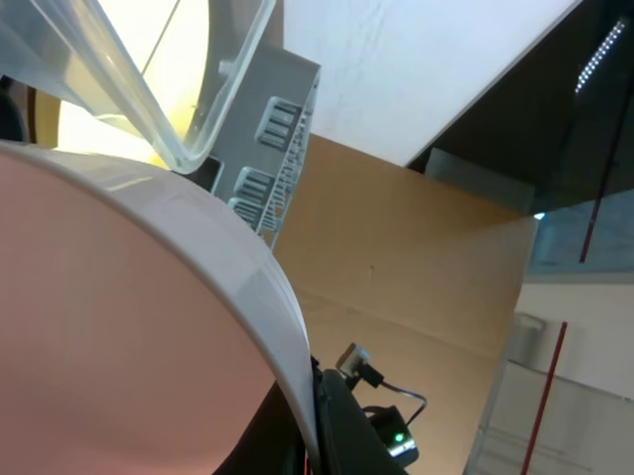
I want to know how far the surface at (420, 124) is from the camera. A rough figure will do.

Approximately 94 cm

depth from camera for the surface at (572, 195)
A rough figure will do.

Approximately 112 cm

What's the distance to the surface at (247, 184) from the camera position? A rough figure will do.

Approximately 51 cm

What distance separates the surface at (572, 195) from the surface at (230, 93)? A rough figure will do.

Approximately 118 cm

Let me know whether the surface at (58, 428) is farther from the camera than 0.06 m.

Yes

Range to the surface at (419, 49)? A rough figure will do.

Approximately 69 cm

